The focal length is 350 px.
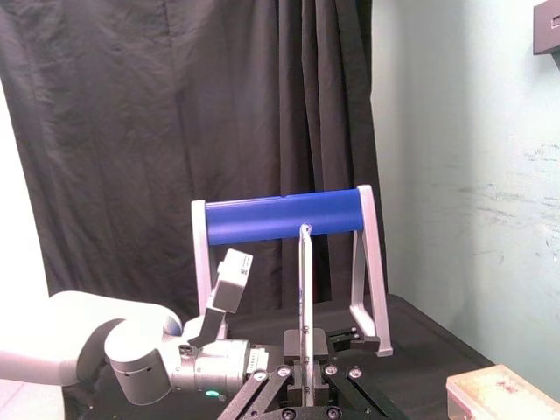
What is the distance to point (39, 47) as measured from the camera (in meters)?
1.269

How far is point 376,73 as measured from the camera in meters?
1.297

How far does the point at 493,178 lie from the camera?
2.696 feet

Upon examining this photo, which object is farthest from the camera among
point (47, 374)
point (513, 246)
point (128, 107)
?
point (128, 107)

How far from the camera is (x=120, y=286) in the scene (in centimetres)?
134.0

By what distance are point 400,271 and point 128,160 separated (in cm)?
111.3

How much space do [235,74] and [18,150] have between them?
877 millimetres

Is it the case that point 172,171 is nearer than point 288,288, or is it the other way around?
point 288,288

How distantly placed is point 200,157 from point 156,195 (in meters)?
0.224

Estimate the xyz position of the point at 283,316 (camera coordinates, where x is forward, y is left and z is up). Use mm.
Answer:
(742, 1, -217)

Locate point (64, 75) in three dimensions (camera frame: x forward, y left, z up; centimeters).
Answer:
(126.8, 81.4, 52.0)

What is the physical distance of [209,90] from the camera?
1197 millimetres

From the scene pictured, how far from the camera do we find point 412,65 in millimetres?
1072

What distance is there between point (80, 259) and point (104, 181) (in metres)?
0.332

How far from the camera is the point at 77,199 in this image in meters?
1.316

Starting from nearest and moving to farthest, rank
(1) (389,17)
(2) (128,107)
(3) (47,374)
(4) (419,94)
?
(3) (47,374)
(4) (419,94)
(1) (389,17)
(2) (128,107)

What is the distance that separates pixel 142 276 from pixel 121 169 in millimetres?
416

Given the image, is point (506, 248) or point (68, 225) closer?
point (506, 248)

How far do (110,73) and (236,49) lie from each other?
0.473 meters

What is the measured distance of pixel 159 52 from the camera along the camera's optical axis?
120.1 centimetres

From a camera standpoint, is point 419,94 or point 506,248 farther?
point 419,94

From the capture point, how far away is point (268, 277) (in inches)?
46.70

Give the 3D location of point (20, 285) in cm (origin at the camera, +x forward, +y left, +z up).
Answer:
(134.5, 103.6, -27.6)
